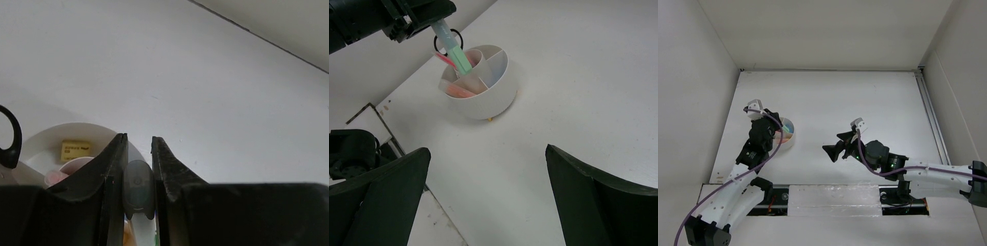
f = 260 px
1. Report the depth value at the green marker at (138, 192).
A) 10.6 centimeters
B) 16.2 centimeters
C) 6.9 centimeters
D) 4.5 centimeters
A
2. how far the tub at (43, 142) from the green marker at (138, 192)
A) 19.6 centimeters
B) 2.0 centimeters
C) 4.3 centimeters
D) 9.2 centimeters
A
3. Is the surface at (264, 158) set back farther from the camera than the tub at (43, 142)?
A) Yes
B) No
A
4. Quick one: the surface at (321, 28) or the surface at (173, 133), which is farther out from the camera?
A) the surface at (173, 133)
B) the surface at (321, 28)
B
